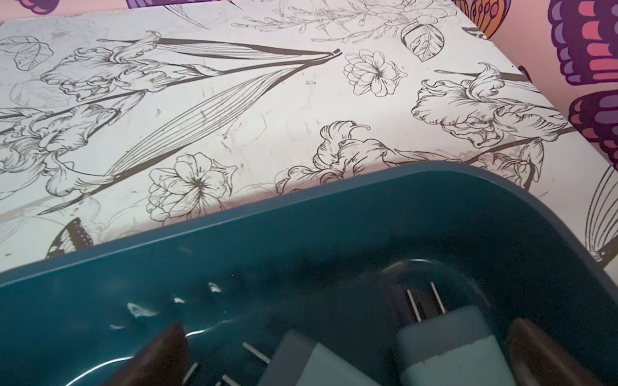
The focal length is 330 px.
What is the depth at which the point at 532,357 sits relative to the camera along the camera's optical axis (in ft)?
0.262

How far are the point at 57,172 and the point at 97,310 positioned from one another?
143 millimetres

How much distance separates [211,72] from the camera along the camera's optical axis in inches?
12.07

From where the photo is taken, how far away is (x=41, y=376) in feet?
0.510

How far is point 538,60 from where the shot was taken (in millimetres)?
312

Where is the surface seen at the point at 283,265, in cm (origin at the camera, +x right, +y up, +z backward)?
(-1.1, -3.1, -16.5)

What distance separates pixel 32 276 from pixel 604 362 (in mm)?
209

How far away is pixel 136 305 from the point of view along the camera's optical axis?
153 millimetres

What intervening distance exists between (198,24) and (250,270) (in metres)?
0.293

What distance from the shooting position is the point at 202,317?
17.3 cm

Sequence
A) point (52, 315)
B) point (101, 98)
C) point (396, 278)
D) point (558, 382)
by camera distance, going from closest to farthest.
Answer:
point (558, 382) → point (52, 315) → point (396, 278) → point (101, 98)

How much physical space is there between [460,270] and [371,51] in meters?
0.227

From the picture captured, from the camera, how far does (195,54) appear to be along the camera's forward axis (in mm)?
321

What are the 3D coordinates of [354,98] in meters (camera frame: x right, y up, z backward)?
(0.041, 0.079, -0.281)

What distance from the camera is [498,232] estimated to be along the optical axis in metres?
0.152

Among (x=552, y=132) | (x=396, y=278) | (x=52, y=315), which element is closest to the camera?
(x=52, y=315)

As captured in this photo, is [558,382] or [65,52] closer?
[558,382]

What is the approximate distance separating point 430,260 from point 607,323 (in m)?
0.083

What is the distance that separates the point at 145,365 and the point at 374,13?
0.380m

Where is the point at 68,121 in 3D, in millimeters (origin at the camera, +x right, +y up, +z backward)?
(-183, 53, -275)

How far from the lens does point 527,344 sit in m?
0.083

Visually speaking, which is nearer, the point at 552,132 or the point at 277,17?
the point at 552,132

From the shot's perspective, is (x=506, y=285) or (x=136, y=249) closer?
(x=136, y=249)
